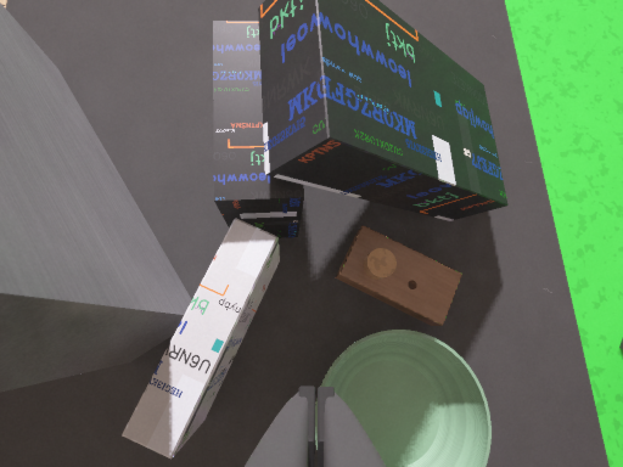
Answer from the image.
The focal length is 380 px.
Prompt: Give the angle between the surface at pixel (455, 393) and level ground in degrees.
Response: 47 deg

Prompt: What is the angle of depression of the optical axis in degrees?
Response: 75 deg

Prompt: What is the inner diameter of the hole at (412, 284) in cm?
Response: 0.5 cm

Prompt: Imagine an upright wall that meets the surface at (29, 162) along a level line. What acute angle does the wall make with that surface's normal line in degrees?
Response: 90 deg

